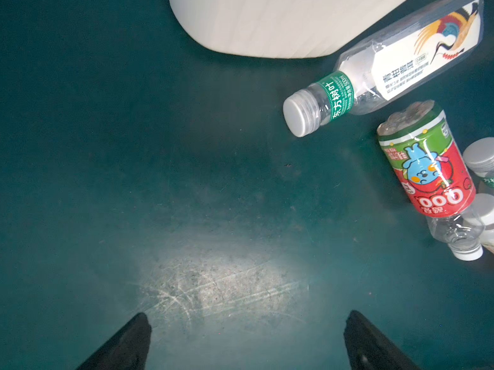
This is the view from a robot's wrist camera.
Distance and direction, both horizontal and vertical, from the gripper's aim to the white cap at (300, 106)? I need it in centimeters. No need to be exact. right: 5 cm / up: 6 cm
Tell me whether the jaws would still fall short of the white cap at (300, 106) once pushed 30 cm along their axis. (yes/no) no
